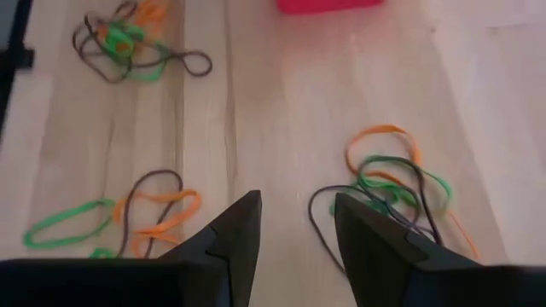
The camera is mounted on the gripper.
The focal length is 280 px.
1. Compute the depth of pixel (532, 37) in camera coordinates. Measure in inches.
9 in
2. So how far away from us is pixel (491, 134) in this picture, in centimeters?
22 cm
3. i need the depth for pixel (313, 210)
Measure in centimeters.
22 cm
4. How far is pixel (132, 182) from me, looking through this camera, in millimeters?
238 mm
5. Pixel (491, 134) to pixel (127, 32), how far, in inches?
14 in
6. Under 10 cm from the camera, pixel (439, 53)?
No
